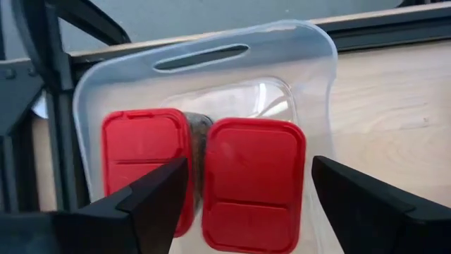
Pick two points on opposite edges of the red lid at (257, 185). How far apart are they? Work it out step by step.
Physical size ≈ 4.6 cm
Endpoints: (204, 182), (301, 188)
Size in pixels = √((301 - 204)² + (188 - 182)²) = 97 px
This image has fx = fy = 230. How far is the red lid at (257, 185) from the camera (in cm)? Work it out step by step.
Depth = focal length × physical size / size in pixels = 230 × 4.6 / 97 = 10.9 cm
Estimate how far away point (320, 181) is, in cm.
9.7
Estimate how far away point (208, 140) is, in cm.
11.0
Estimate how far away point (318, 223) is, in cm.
18.8
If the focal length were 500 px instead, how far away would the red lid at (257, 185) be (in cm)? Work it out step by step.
Depth = focal length × physical size / size in pixels = 500 × 4.6 / 97 = 23.7 cm
